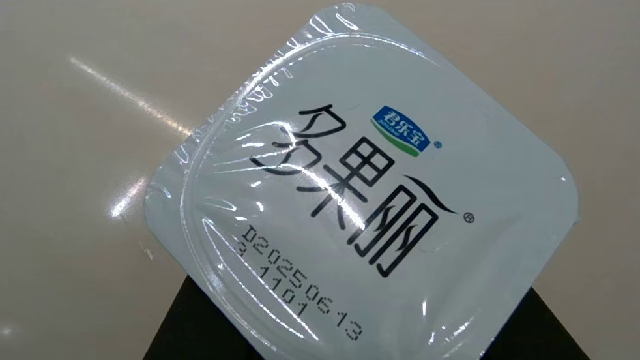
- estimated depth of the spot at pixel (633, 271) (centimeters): 14.3
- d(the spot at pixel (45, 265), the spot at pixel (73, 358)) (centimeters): 3.6
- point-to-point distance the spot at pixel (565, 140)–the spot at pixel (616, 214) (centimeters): 3.2
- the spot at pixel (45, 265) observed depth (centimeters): 14.9
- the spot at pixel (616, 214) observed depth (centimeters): 15.1
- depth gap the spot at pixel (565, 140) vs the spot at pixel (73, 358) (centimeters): 2.7
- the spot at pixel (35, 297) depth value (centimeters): 14.5
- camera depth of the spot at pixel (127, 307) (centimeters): 14.3
